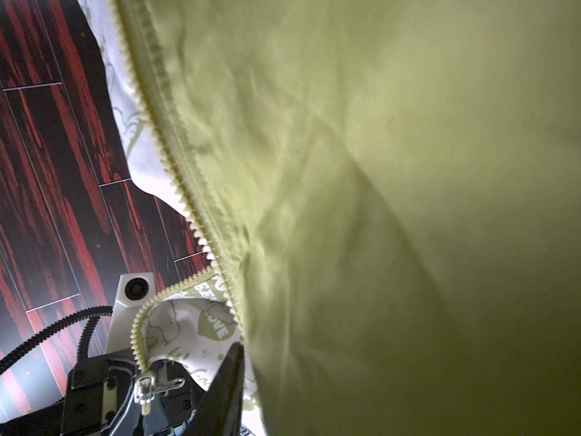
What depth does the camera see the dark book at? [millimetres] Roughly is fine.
I can't see the dark book here.
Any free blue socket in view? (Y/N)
N
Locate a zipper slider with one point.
(x=145, y=389)
